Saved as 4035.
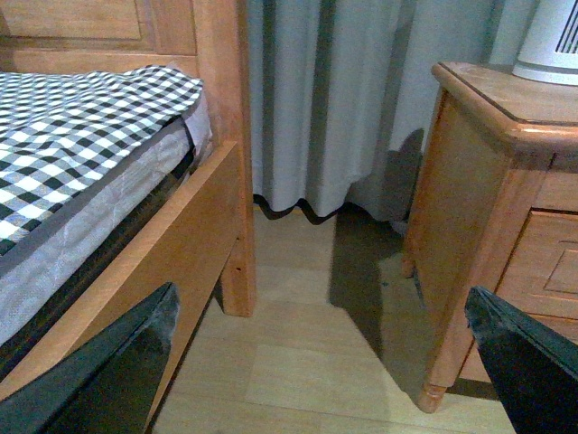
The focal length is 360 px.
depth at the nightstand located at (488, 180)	0.415 m
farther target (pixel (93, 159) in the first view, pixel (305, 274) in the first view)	pixel (305, 274) in the first view
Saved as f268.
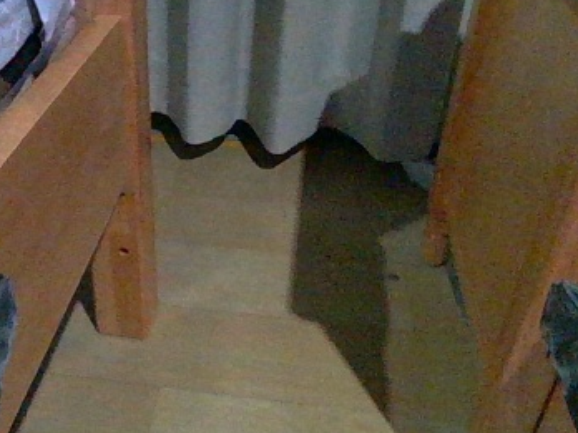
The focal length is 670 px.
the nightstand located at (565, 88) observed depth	0.465 m
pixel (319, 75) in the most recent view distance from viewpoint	1.022 m
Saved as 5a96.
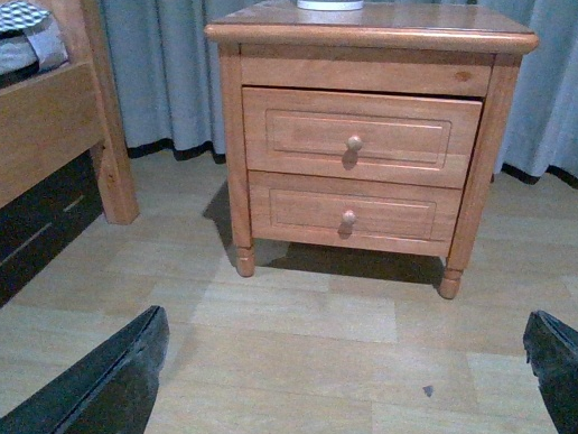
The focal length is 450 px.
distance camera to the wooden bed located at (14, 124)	0.715 m
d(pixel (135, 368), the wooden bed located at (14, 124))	0.767 m
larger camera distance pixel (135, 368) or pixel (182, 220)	pixel (182, 220)
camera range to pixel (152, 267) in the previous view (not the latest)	0.711 m
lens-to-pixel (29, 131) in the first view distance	0.288 m
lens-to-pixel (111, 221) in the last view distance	1.102 m
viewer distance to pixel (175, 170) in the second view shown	1.076 m
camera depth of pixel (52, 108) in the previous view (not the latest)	0.395 m
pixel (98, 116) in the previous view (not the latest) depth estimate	0.482 m
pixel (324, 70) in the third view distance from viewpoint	0.662 m
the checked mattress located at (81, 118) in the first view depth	0.320 m
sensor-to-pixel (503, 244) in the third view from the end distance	0.409 m
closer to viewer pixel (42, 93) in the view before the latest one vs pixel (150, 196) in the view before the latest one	pixel (42, 93) in the view before the latest one
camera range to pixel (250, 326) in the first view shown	0.747 m
